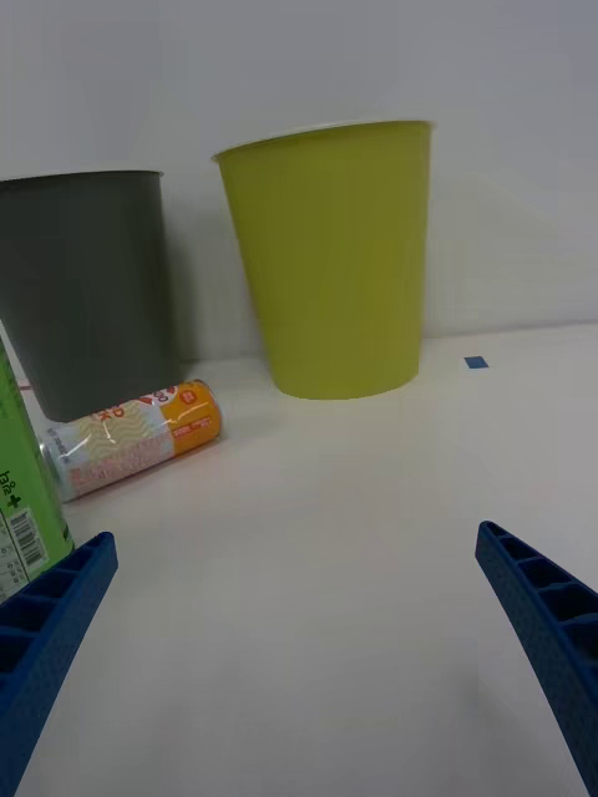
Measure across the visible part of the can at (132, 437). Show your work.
Real span: about 5.0 cm
Endpoints: (120, 405), (145, 468)
Span in the image = sqrt((145 - 120)^2 + (468 - 405)^2) = 68 px
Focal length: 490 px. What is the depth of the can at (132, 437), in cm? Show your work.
Distance from the camera = focal length * real span / span in the image = 490 * 5.0 / 68 = 36.0 cm
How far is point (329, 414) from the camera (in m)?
0.439
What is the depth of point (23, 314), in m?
0.448
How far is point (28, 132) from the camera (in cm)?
55.6
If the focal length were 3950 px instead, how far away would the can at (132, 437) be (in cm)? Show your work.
Distance from the camera = focal length * real span / span in the image = 3950 * 5.0 / 68 = 290.4 cm
